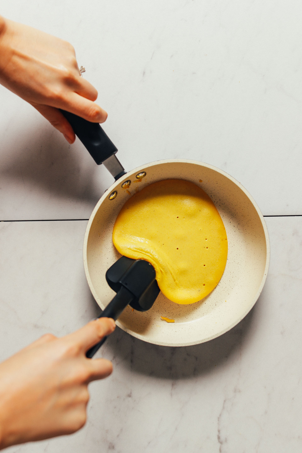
### Which one's further back, the spatula head or the frying pan at x=238, y=242? Tell me briefly.
The frying pan, by depth.

### the frying pan at x=238, y=242 broader than 14 cm
yes

### So how far away from us is the cooked yellow egg mixture in this picture? Roughly is fine. Answer in a sentence.
Its depth is about 43 cm.

### Would the cooked yellow egg mixture go between two walls 9.9 cm apart?
no

### Teleop here, how wide is the spatula head so I can set the jaws? Roughly is fine. Tell me briefly.
Around 6 cm, I'd say.

